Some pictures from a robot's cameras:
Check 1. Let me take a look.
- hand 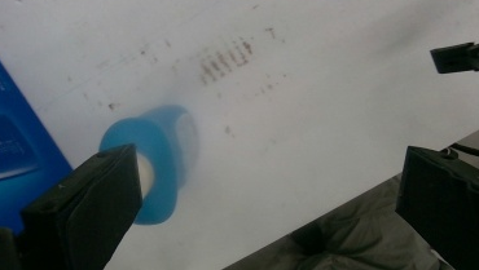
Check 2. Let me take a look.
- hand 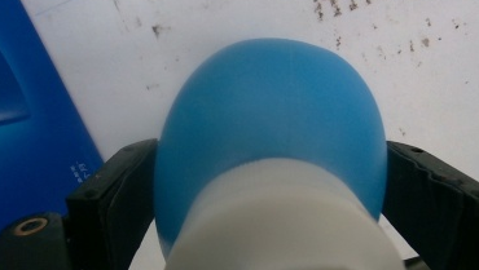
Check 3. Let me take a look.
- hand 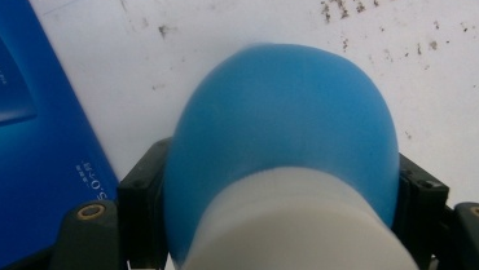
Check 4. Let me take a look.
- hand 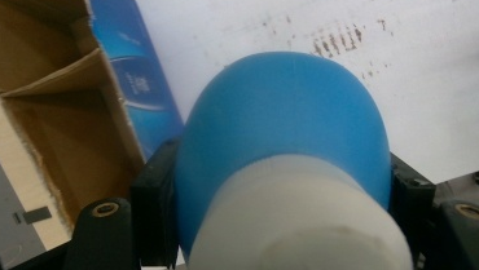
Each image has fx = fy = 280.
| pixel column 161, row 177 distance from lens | 76 millimetres |
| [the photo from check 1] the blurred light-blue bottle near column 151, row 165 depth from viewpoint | 187 millimetres |
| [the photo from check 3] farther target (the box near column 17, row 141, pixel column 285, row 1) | pixel column 285, row 1 |
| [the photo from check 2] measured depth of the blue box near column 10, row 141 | 158 millimetres |
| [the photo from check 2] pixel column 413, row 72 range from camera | 209 millimetres |
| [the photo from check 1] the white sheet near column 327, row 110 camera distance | 355 millimetres |
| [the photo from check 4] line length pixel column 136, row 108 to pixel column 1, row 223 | 1322 millimetres |
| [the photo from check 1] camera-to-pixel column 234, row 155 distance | 359 millimetres |
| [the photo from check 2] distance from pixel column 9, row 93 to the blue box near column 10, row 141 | 30 millimetres |
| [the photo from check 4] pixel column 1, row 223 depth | 1153 millimetres |
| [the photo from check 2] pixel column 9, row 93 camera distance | 165 millimetres |
